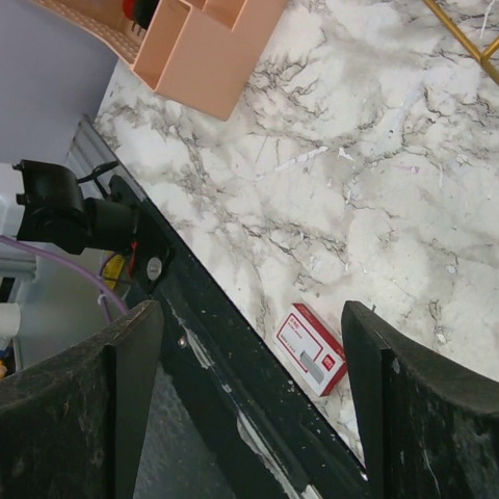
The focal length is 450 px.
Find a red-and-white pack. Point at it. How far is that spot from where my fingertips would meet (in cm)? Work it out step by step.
Where the fingertips would meet: at (253, 309), depth ≈ 14.9 cm
Red-and-white pack: at (308, 343), depth ≈ 35.3 cm
Ahead = object depth − fingertip depth = 35.3 − 14.9 = 20.4 cm
Right of the fingertips ≈ 3.5 cm
Down from the fingertips ≈ 5.3 cm
Distance = √(ahead² + right² + down²) = √(20.4² + 3.5² + 5.3²) = 21.4 cm
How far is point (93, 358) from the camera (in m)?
0.095
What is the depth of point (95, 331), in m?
0.637
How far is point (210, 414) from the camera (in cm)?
44.3
